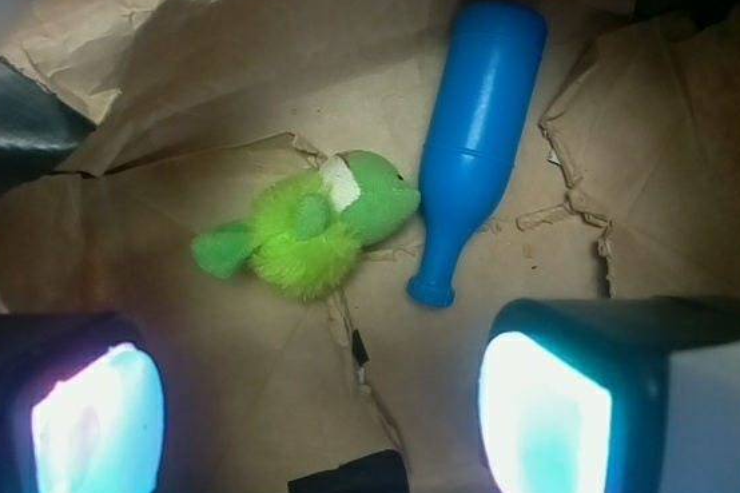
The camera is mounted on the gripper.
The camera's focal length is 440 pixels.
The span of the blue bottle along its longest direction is 11 cm.
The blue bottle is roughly 3 cm across.
